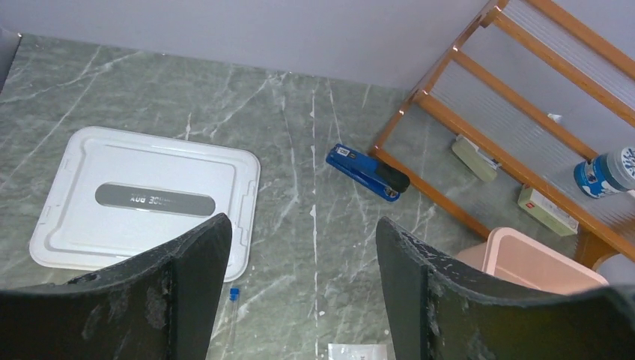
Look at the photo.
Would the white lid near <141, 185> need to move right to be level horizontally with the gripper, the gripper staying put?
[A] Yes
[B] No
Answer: [A]
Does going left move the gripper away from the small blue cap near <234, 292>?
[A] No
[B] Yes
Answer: [A]
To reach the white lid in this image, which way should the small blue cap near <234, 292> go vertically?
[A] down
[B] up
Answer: [B]
